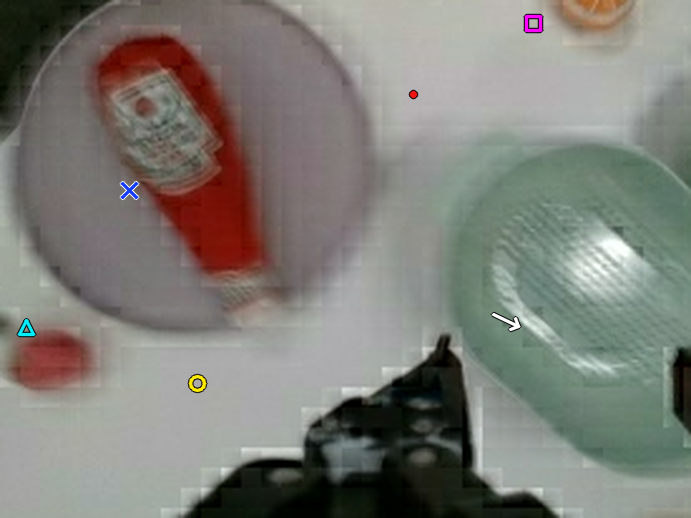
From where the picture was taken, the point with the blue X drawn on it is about 23in away.
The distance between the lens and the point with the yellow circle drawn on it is 23in.
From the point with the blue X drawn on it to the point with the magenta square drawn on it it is 13in.
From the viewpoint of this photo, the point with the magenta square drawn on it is 22in away.
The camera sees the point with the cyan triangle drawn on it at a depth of 23in.
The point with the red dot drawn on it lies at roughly 22in from the camera.
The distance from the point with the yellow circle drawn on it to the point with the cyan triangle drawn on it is 5in.
